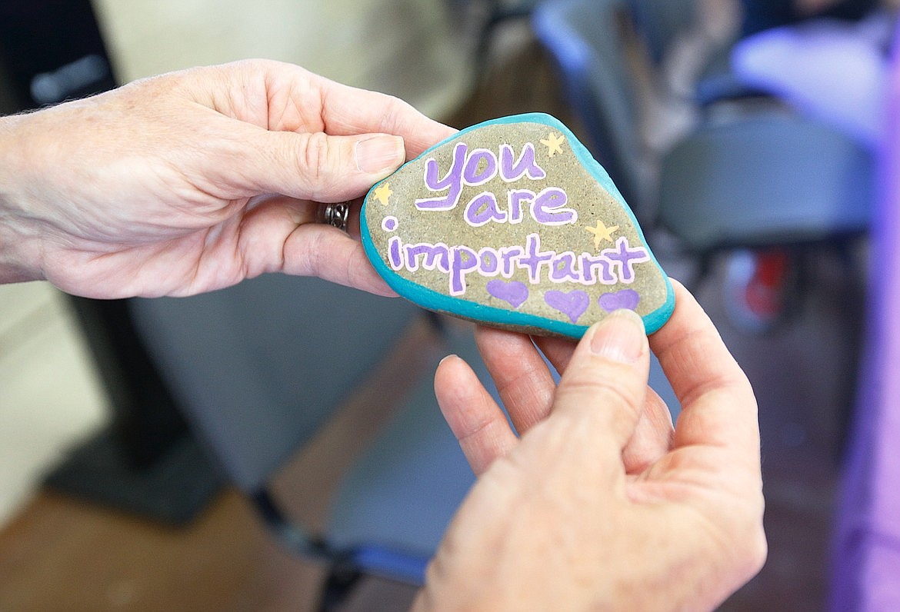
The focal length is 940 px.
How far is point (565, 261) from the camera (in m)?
0.326
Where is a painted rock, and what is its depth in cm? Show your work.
Location: (514, 232)
Edge pixels: (368, 194), (668, 278)
Apparent span = sqrt((668 - 368)^2 + (278 - 194)^2) = 312 px
True span: about 11.0 cm
Distance from the camera = focal length * true span / apparent span = 940 * 11.0 / 312 = 33.1 cm
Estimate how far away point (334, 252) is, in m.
0.373
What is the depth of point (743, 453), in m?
0.293
